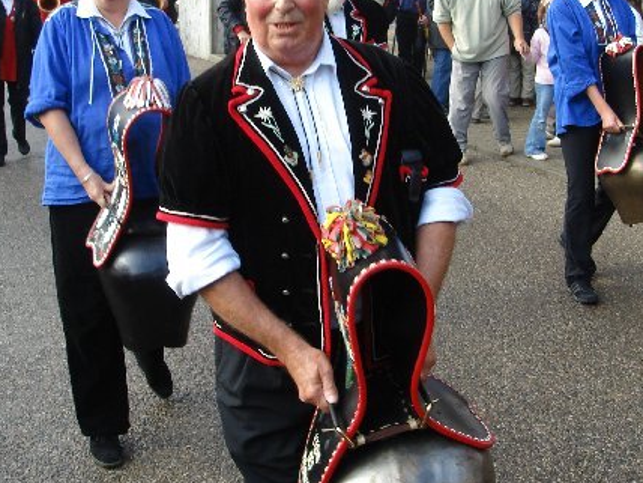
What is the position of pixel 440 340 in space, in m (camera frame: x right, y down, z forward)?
(0.61, 0.51, 5.74)

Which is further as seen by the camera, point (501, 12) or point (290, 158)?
point (501, 12)

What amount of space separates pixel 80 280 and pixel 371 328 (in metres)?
2.05

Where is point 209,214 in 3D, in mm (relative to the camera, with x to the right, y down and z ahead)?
(-247, -60, 2471)

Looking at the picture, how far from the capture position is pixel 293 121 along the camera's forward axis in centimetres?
251

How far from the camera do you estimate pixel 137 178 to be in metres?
3.83

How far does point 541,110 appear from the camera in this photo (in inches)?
400

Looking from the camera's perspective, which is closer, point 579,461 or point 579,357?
point 579,461

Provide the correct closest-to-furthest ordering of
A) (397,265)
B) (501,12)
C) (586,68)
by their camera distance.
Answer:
(397,265)
(586,68)
(501,12)

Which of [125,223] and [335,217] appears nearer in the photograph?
[335,217]

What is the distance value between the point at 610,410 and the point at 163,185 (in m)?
2.90

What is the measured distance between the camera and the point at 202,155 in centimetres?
245

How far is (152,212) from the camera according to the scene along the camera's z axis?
382cm

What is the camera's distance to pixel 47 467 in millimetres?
4466

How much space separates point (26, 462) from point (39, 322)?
178 centimetres

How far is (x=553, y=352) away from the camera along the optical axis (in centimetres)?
550

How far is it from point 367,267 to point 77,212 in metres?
2.19

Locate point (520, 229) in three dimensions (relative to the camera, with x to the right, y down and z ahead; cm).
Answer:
(141, -9, 791)

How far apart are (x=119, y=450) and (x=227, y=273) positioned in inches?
86.9

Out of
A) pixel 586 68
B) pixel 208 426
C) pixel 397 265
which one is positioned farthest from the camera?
pixel 586 68

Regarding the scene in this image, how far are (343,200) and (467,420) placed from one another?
0.55 meters

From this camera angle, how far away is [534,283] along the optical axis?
6.62m

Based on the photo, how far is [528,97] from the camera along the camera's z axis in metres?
13.4
